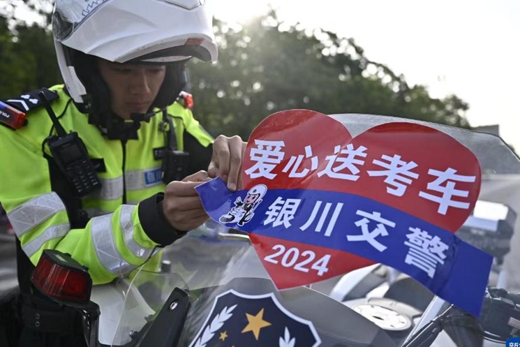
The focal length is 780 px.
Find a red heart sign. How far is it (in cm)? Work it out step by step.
Location: (362, 172)
Endpoints: (243, 181), (479, 172)
Size in pixels = √((479 - 243)² + (181 - 172)²) = 236 px
True size ≈ 32.9 cm
Distance = focal length · true size / size in pixels = 780 · 32.9 / 236 = 108.7 cm
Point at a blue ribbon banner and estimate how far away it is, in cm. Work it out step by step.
Location: (359, 234)
Endpoints: (198, 186), (487, 274)
Size in pixels = √((487 - 198)² + (274 - 186)²) = 302 px
True size ≈ 38.8 cm
Distance = focal length · true size / size in pixels = 780 · 38.8 / 302 = 100.2 cm
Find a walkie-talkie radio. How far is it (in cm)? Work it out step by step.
Location: (72, 156)
Endpoints: (38, 95), (90, 191)
Size in pixels = √((90 - 38)² + (191 - 95)²) = 109 px
True size ≈ 20.8 cm
Distance = focal length · true size / size in pixels = 780 · 20.8 / 109 = 148.8 cm
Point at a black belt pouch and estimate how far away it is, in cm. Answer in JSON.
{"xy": [4, 327], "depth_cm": 164.2}
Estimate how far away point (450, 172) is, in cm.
106.1
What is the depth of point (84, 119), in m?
1.615
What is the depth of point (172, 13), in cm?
148.5
